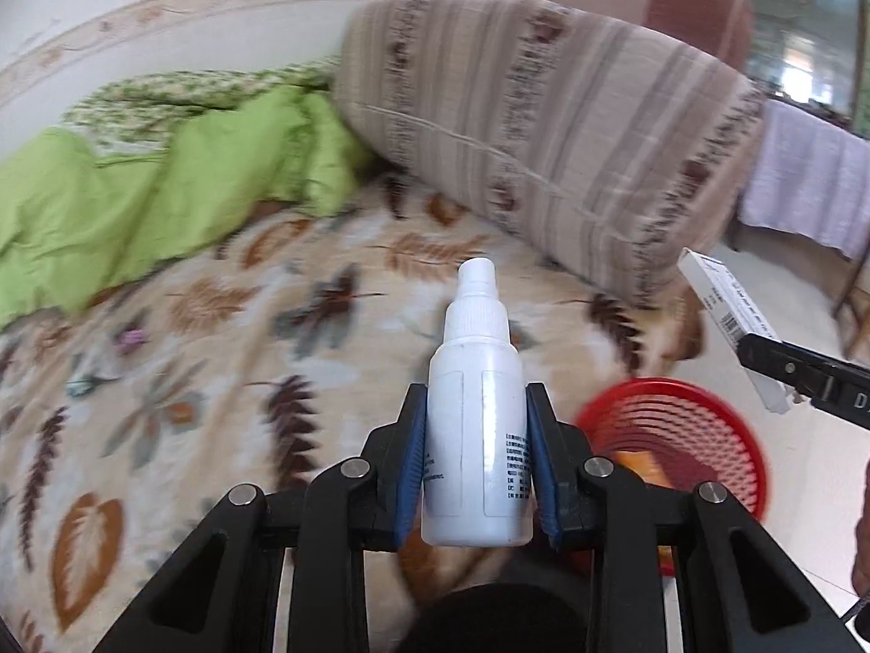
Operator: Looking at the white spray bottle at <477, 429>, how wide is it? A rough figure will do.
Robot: 3 cm.
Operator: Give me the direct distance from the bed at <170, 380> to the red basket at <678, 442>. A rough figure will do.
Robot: 59 cm.
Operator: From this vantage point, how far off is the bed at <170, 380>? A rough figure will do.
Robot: 33 cm.
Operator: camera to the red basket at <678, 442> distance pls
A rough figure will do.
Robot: 37 cm.
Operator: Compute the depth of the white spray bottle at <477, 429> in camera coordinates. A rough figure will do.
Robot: 9 cm.
